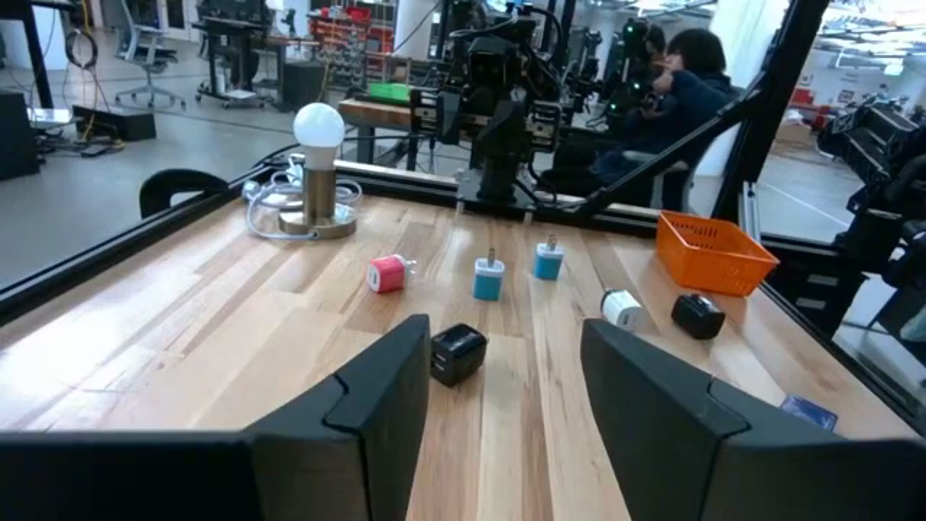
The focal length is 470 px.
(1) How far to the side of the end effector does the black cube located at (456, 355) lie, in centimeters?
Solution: 1.9 cm left
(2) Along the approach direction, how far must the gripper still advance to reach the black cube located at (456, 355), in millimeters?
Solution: 226 mm
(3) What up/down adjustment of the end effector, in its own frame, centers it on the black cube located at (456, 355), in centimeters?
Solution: 13.7 cm down
